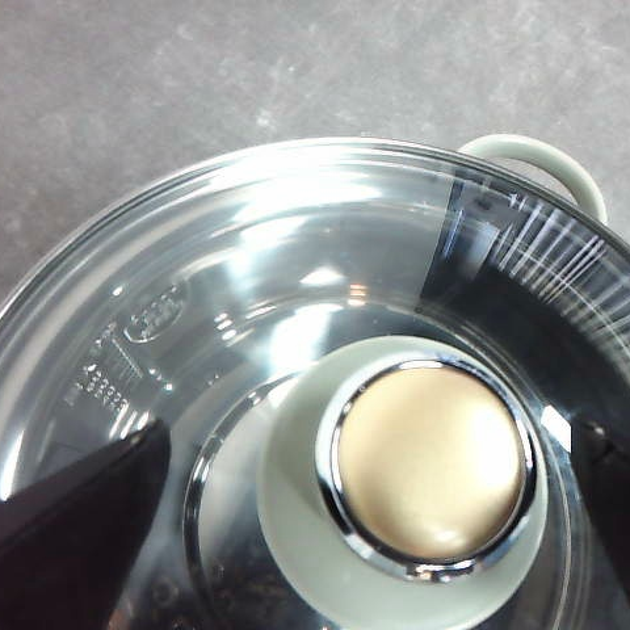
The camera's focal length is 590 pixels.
**Question:** Is the sign of range_to(the pot side handle) minus range_to(the knob) positive or negative?
**Answer:** Positive

**Question:** If the goal is to get the knob farther from the photo's vertical midline, should I tap its left or right side?
**Answer:** Left

**Question:** With a gradient filter shading the upper part of the frame, which of the pot side handle or the knob receives heavier shading?
**Answer:** The pot side handle

**Question:** Suppose both were swapped for identical balls at the same spots. Which ball would appear tinier, the pot side handle or the knob?
**Answer:** The pot side handle

**Question:** Would the pot side handle have to shift right in the image to move horizontally toward the knob?
**Answer:** No

**Question:** To approach the pot side handle from its side facing away from the gripper, should you come in from the left or right, in the camera's view?
**Answer:** Right

